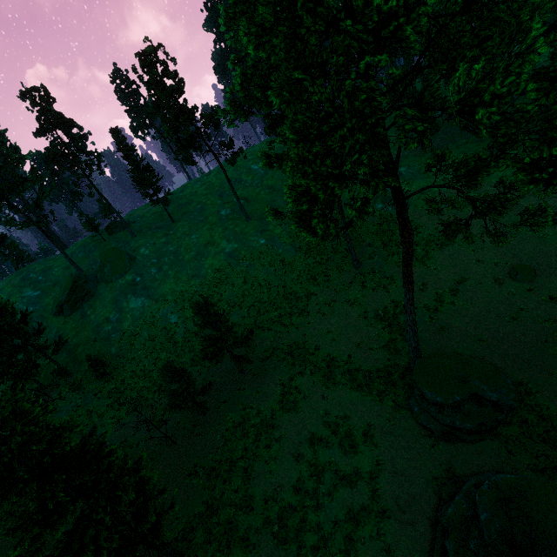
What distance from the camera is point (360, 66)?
6727 millimetres

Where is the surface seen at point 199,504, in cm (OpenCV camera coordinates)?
(-503, 1442, 1778)

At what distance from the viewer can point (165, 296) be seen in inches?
1501

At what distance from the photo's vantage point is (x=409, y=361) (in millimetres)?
21047

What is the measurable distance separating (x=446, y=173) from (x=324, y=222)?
24.6ft

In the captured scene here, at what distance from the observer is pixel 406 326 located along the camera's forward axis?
18141 millimetres

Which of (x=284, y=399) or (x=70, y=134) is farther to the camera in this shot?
(x=70, y=134)

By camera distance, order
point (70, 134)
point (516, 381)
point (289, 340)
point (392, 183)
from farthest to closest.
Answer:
point (70, 134) > point (289, 340) > point (516, 381) > point (392, 183)

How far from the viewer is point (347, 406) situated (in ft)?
66.1

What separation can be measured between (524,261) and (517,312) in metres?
5.67

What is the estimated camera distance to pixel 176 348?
31.8 m

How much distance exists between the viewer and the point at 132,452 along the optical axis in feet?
73.2

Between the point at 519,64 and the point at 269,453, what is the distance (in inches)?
876

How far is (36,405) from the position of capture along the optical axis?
11438mm

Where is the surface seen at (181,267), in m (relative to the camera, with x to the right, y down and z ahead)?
(-14.51, -1.63, 41.66)

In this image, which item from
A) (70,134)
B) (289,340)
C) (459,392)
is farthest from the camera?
(70,134)

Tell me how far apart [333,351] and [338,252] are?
13.8 metres

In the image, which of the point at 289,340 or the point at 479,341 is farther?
the point at 289,340

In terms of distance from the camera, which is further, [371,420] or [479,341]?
[479,341]

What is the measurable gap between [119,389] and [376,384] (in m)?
25.4

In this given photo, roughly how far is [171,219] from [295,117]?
151ft

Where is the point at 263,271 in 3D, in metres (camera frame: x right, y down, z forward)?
(-2.03, -0.99, 37.16)

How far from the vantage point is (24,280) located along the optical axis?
158 ft
